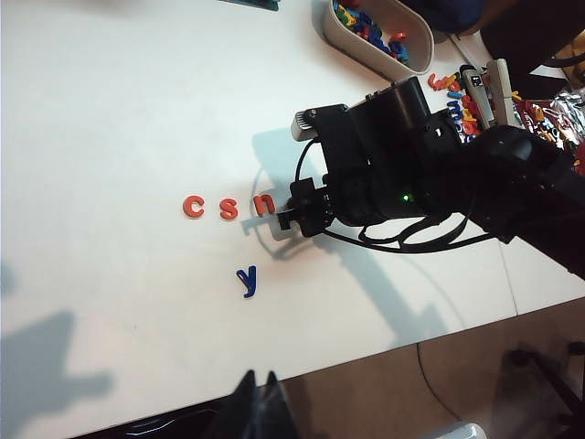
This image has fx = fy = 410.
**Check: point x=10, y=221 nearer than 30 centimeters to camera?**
Nope.

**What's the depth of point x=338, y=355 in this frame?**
49.9 centimeters.

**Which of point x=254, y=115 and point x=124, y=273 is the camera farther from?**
Point x=254, y=115.

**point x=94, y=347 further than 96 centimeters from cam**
Nope.

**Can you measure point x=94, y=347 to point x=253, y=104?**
32.8 centimeters.

